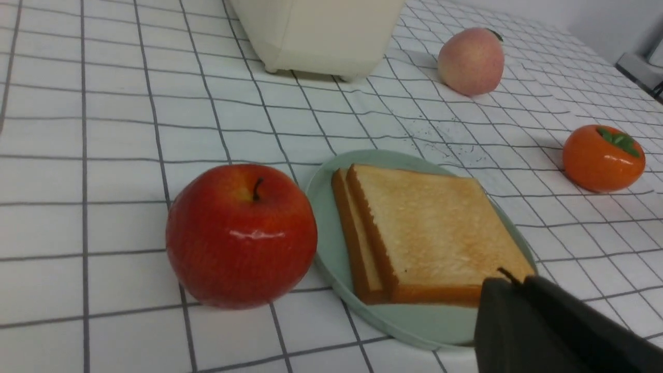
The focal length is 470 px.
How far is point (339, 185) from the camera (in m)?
0.350
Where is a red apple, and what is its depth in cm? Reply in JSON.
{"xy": [240, 226], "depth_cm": 22.2}
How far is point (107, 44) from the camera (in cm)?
41.0
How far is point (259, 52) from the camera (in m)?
0.450
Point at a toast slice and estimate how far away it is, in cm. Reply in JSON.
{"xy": [441, 240], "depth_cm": 31.7}
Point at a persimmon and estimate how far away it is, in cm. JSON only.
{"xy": [602, 152], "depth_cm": 48.7}
